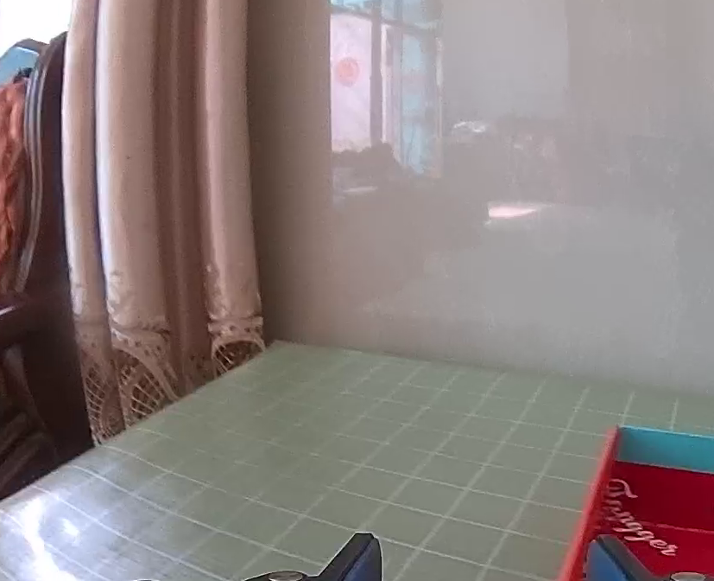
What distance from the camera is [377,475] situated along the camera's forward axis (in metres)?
0.387

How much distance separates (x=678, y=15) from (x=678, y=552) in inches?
16.44

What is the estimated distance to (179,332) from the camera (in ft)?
2.192

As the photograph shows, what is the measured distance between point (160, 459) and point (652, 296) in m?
0.409

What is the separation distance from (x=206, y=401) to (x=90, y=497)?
0.158 metres

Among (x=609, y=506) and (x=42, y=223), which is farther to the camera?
(x=42, y=223)

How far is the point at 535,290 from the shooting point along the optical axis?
0.559 m

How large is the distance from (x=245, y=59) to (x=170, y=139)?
11.0 cm

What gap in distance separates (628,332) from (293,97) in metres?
0.409

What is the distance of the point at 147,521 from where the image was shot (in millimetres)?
346

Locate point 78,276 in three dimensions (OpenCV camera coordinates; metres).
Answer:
(-0.294, -0.024, 0.635)

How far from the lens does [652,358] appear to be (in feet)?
1.678

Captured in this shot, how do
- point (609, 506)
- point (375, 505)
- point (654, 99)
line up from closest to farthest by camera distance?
point (609, 506), point (375, 505), point (654, 99)

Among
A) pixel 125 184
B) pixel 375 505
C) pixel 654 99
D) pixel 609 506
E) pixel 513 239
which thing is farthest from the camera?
pixel 125 184

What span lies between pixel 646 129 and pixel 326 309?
36.5cm

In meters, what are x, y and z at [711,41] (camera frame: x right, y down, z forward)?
(0.273, -0.215, 0.441)

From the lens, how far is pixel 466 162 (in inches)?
22.56

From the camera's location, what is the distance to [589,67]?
0.500m

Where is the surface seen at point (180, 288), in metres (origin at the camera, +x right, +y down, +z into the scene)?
(-0.188, -0.006, 0.667)

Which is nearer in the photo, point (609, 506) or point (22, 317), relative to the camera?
point (609, 506)

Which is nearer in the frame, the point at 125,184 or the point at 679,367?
the point at 679,367

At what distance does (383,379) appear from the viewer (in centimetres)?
54.5

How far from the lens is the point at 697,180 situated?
468 mm
